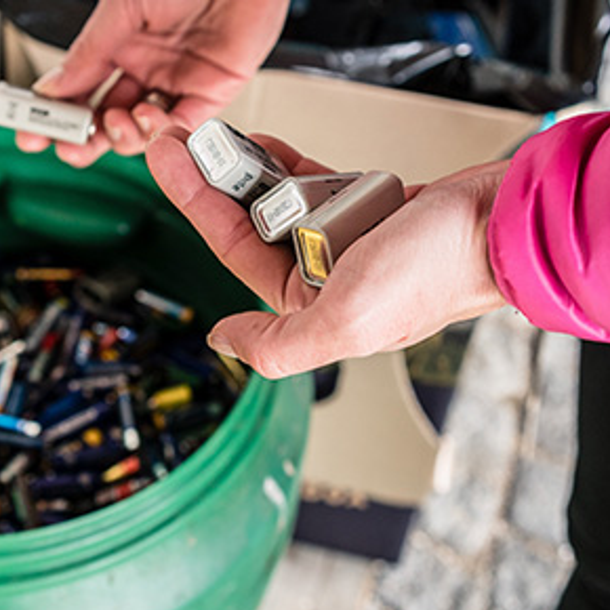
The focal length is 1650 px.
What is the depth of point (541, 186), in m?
0.515
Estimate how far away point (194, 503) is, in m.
0.688
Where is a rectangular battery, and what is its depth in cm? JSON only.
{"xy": [343, 221], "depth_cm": 57.0}
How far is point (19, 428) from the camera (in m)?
0.826
